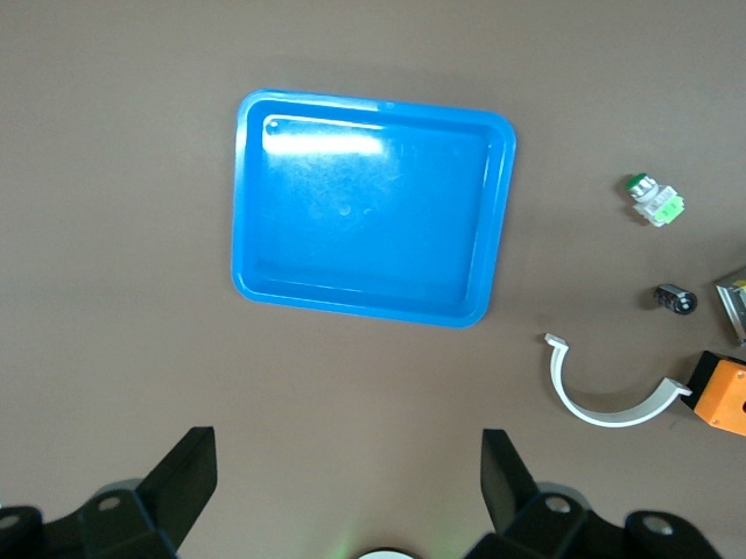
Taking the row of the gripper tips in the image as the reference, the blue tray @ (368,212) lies above it.
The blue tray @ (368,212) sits 443 millimetres from the gripper's fingertips.
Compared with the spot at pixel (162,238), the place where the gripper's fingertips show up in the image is lower.
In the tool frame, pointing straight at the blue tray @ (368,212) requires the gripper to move up.
